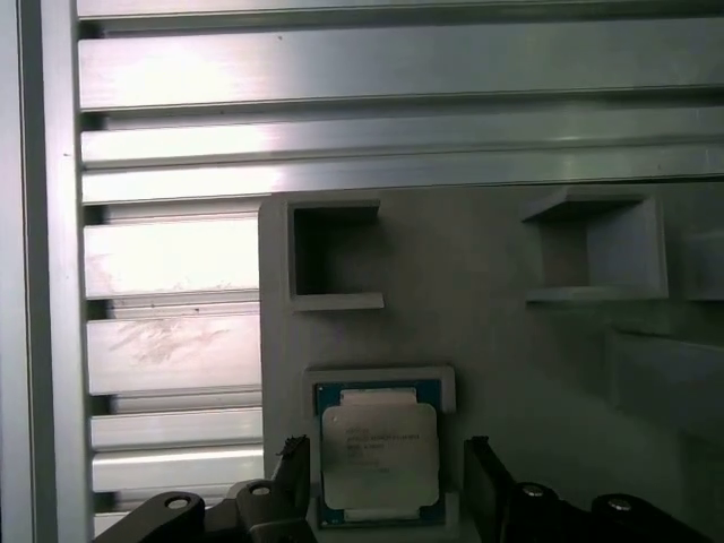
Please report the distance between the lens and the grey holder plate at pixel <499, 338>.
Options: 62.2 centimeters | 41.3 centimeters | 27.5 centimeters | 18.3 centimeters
18.3 centimeters
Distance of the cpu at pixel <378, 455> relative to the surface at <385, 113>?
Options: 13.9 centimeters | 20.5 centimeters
13.9 centimeters
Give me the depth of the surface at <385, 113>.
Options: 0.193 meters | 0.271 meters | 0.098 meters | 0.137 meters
0.193 meters
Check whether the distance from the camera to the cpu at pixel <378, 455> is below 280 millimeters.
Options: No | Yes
Yes
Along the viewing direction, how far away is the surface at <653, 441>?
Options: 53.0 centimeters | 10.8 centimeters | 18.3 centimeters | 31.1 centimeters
18.3 centimeters
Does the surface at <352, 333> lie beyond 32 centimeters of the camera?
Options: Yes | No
No
